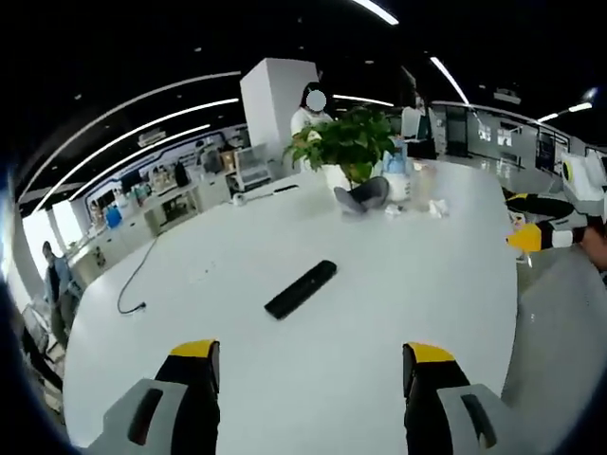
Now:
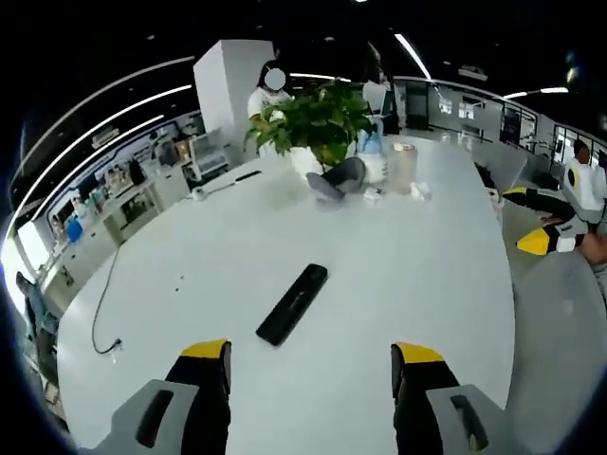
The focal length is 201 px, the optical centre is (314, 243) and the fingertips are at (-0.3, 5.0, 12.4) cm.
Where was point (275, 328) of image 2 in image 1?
[281, 305]
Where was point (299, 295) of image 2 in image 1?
[309, 282]
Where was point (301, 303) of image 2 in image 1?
[308, 289]
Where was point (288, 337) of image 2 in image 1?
[291, 315]
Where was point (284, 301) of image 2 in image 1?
[294, 286]
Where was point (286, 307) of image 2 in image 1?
[294, 291]
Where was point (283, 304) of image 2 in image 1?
[292, 288]
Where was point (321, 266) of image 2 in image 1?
[332, 263]
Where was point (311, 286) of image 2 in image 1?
[320, 277]
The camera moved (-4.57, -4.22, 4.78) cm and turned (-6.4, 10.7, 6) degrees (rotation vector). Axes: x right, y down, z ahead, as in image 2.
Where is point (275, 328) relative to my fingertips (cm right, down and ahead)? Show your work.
Same point in image 1: (281, 305)
Lens distortion: too large to triangulate
Depth: about 25.2 cm
Right of the camera: about -5.3 cm
Down from the camera: about 11.6 cm
From the fingertips = (right, down, depth) - fingertips = (-5.3, 11.6, 25.2) - (-0.3, 5.0, 12.4) = (-5.0, 6.6, 12.8) cm
Between the fingers? no
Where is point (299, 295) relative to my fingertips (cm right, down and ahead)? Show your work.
Same point in image 1: (309, 282)
Lens distortion: small
Without the rotation = (309, 282) rotated by (6.4, -10.7, -6) degrees = (274, 262)
Disparity in y = 262 - 295 = -33 px
Pixels from centre = 262 - 243 = 19 px
Depth = (focal length * move down - pixels from centre * move ahead) / disparity = (201 * (-4.22) - 19 * 4.78) / (-33) = (-848.22 - 90.82) / (-33) = -939.04 / (-33) = 28.5 cm
Right of the camera: about -2.2 cm
Down from the camera: about 7.6 cm
From the fingertips = (right, down, depth) - fingertips = (-2.2, 7.6, 28.5) - (-0.3, 5.0, 12.4) = (-1.9, 2.6, 16.1) cm
Between the fingers? no
